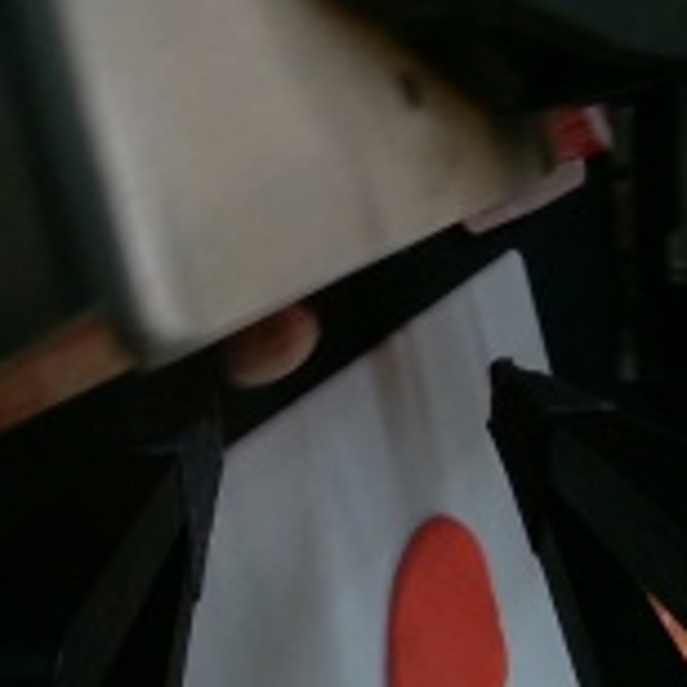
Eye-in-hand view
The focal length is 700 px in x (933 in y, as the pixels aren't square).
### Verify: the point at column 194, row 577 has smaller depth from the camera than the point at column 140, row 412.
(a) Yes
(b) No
a

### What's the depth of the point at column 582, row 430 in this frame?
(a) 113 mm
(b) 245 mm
a

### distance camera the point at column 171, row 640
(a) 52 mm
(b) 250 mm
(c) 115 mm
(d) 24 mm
c

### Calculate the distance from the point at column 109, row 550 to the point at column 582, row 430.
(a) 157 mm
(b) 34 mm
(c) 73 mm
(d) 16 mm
c

